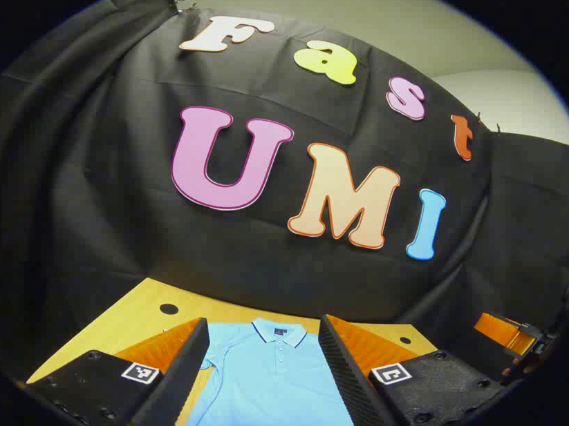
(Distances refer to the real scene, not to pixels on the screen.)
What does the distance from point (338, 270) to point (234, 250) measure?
315mm

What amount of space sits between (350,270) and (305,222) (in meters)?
0.226

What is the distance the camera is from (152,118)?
0.504 m

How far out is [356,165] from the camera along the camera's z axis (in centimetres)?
61.6

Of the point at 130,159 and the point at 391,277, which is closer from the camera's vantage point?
the point at 130,159

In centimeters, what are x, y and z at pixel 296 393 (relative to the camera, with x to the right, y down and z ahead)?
(3.4, 40.6, 30.0)

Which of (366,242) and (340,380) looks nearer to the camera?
(340,380)

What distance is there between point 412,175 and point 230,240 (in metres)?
0.624

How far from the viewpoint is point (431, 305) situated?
70.6 cm

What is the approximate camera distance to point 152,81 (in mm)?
486

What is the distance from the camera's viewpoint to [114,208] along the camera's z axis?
519 mm

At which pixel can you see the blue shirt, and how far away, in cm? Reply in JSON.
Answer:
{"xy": [275, 394], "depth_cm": 28.7}

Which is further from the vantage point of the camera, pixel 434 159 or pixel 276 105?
pixel 434 159

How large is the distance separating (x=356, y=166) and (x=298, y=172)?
17.9cm

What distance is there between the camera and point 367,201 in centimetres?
61.8

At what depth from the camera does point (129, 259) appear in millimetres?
551

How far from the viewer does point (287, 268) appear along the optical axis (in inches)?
24.29

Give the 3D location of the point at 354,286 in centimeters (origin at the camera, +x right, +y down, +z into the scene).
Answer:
(22.7, 26.0, 64.5)
